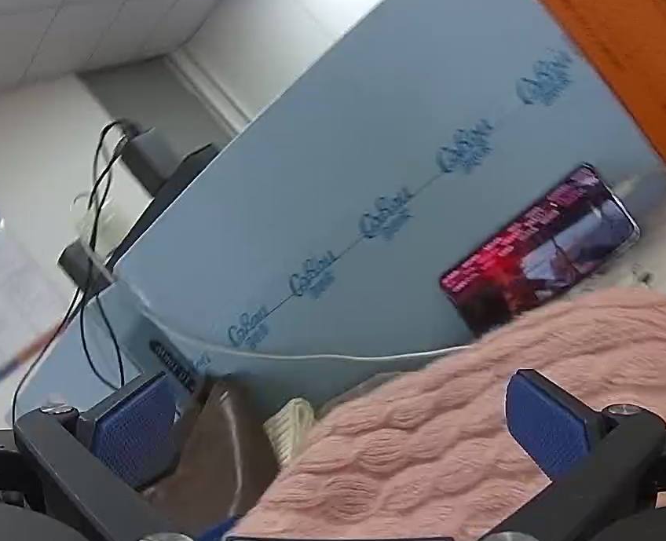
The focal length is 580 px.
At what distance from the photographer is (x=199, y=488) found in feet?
1.528

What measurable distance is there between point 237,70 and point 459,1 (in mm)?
4226

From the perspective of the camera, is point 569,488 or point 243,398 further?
point 243,398

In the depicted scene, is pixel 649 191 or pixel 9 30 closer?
pixel 649 191

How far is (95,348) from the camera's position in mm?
640

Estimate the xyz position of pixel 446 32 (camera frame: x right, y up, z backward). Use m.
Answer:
(0.089, 0.186, -0.427)

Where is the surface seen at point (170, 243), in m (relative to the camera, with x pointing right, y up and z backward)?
(-0.153, 0.025, -0.541)

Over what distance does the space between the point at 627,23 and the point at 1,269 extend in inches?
110.95

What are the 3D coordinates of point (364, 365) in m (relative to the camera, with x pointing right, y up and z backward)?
(0.028, -0.086, -0.525)

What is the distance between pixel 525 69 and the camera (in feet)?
1.379

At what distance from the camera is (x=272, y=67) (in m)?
4.231

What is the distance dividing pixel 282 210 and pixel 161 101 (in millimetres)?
3922

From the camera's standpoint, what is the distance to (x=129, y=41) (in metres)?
3.699

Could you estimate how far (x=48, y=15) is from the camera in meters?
2.701

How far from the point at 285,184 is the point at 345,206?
55 millimetres

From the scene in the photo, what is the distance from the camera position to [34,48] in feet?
9.456

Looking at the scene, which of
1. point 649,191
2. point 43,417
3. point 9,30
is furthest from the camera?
point 9,30

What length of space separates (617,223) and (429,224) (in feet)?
0.503

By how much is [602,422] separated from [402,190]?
390 millimetres

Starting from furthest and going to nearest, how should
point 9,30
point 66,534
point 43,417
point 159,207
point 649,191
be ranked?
point 9,30, point 159,207, point 649,191, point 43,417, point 66,534

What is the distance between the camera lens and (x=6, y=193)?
2.730 m

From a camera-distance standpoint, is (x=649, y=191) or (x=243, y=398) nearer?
(x=649, y=191)

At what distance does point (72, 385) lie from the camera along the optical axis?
0.719 m
